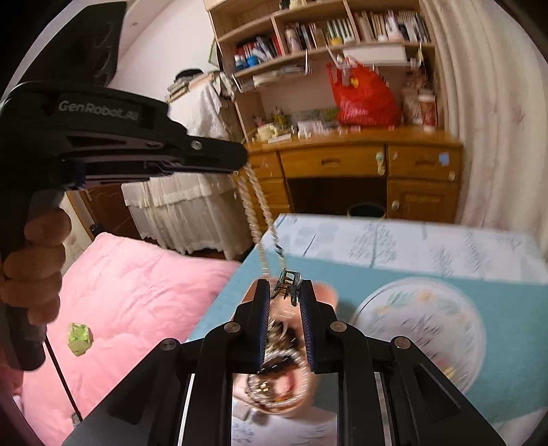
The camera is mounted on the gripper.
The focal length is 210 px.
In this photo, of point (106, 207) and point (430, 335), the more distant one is point (106, 207).
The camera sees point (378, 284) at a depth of 12 inches.
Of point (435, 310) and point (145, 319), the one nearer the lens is point (435, 310).
